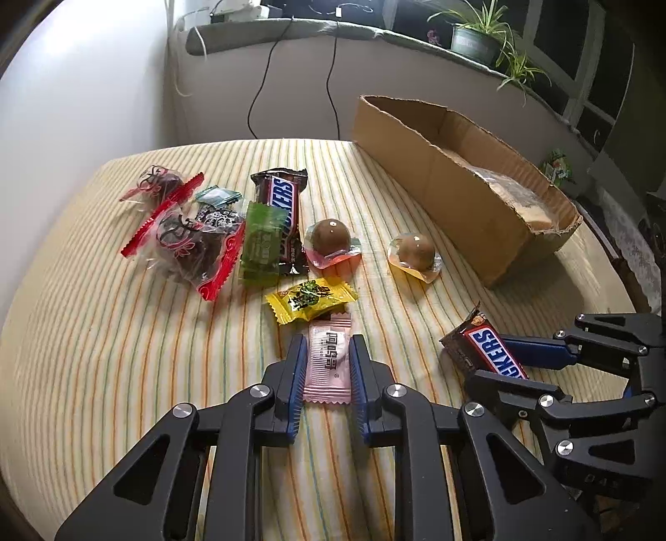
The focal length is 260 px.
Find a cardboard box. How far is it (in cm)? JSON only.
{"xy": [426, 145], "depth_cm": 17.8}
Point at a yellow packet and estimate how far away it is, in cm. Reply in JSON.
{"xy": [308, 299], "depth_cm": 13.5}
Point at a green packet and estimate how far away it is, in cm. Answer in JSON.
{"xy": [264, 222], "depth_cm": 14.0}
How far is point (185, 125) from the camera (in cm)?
47.2
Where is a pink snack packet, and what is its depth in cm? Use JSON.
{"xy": [327, 374], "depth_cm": 11.6}
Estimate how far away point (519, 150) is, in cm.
60.4
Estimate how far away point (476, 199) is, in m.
0.15
